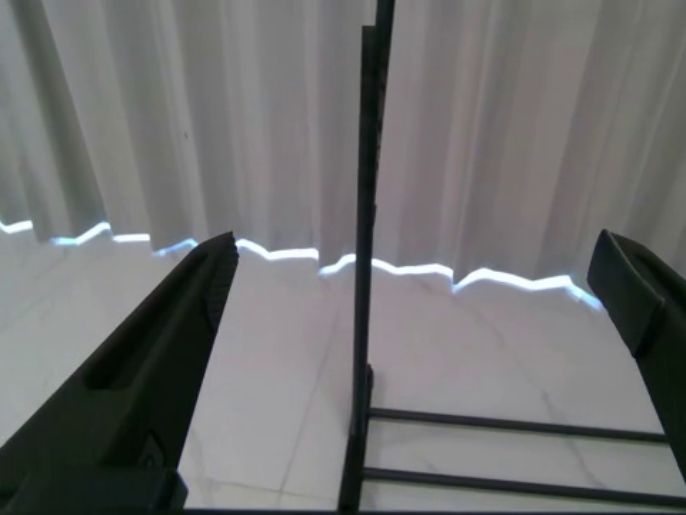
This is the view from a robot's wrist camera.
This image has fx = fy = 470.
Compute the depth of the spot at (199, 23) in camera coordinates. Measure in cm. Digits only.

122

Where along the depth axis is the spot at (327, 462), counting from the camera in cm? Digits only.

88

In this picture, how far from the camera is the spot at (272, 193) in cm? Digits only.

142

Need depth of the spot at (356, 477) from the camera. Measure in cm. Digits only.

81

